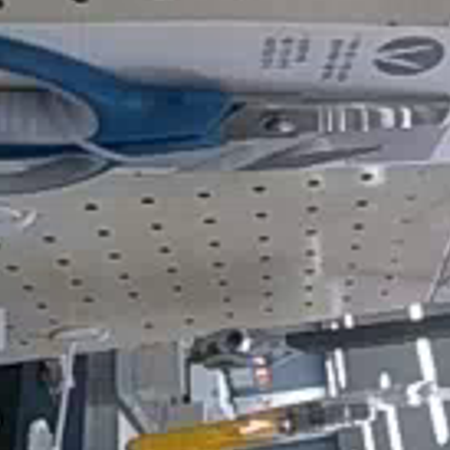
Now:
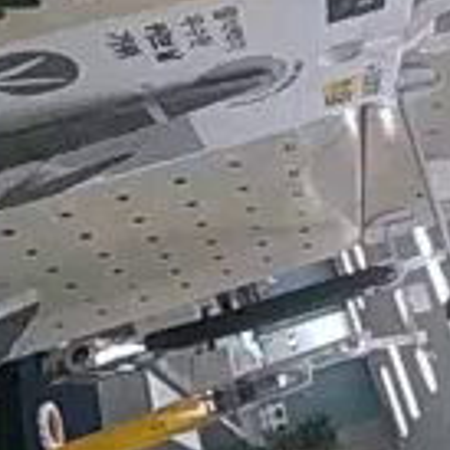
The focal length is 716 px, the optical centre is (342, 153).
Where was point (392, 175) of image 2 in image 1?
out of view
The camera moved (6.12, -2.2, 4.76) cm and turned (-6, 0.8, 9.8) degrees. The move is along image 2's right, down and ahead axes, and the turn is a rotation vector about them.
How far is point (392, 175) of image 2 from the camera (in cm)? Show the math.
In image 1: out of view, so can't triangulate
Estimated depth ≈ 44.4 cm
